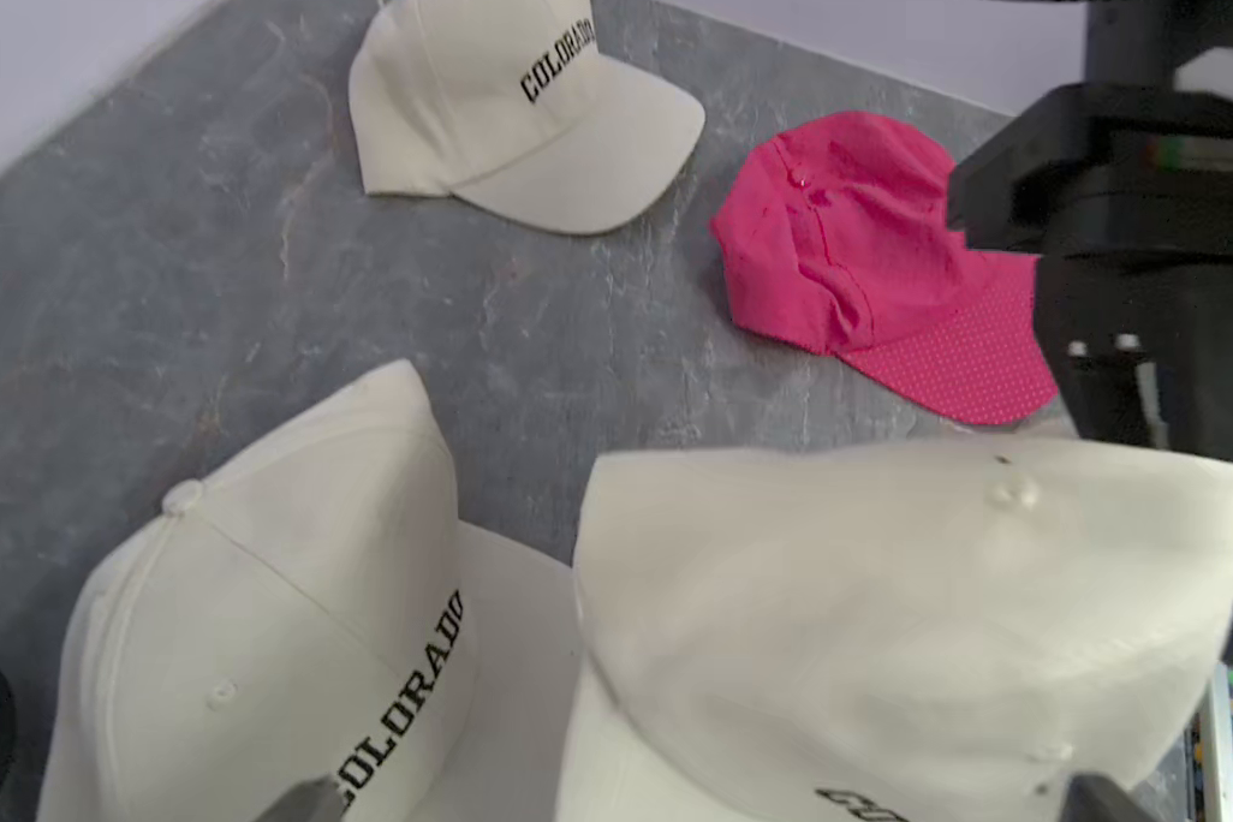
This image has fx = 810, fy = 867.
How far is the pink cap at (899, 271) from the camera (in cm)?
52.9
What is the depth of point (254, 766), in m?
0.256
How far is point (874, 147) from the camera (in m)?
0.524
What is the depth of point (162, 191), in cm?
48.8
